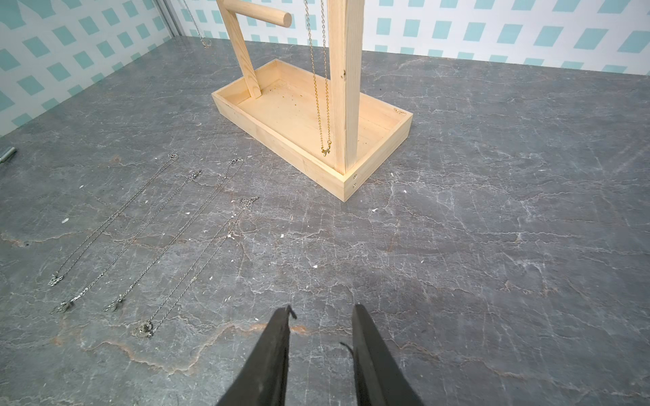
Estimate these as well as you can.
nearer jaws the wooden stand at 267,102 vs the post at 348,123 = post
the dowel at 267,16 sideways distance from gripper (cm; use signs: + is right) = -7.1
gripper line to the dowel at 267,16, vertical (wrist cam) (cm; count down as positive) = -15.1
forward distance from the jaw tips along the tool axis to the dowel at 267,16 (cm) = 29.6
